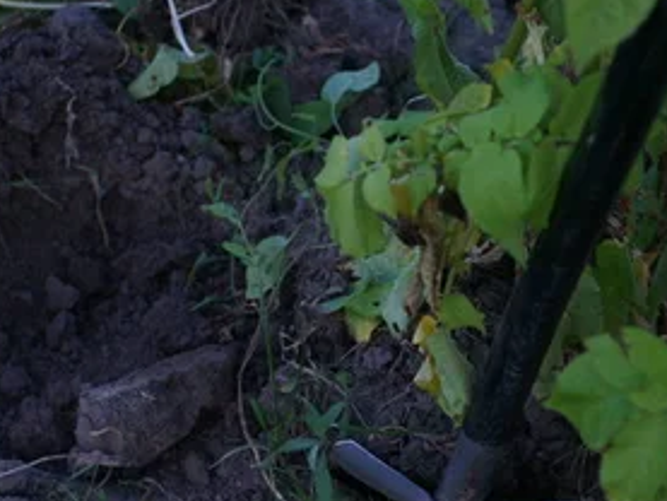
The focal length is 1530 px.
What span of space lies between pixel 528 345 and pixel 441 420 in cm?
50

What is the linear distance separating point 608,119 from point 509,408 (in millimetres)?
571

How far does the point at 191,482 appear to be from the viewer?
2.35 meters

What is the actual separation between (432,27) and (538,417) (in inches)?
25.6

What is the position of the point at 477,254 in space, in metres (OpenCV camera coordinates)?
(0.21, 0.00, 2.18)

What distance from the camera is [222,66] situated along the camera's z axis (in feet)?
9.07

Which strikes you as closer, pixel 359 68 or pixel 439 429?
pixel 439 429

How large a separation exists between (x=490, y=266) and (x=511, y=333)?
0.45 metres

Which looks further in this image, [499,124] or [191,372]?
[191,372]

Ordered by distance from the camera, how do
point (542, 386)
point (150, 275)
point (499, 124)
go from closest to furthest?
point (499, 124), point (542, 386), point (150, 275)

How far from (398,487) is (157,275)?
24.5 inches

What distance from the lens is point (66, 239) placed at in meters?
2.69

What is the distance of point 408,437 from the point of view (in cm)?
233

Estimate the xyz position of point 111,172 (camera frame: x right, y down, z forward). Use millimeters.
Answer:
(-376, -133, 2669)

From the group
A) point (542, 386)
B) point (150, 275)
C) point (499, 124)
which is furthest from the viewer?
point (150, 275)

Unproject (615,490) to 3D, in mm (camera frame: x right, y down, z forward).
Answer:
(275, 235, 1476)

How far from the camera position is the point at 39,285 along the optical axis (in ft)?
8.72

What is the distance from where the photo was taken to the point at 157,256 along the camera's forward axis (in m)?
2.60

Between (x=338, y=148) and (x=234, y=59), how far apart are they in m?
1.04

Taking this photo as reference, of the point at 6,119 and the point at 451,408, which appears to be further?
the point at 6,119

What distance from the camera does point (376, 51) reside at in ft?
9.33

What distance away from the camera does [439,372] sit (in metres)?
2.09

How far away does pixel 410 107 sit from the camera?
2.73 meters
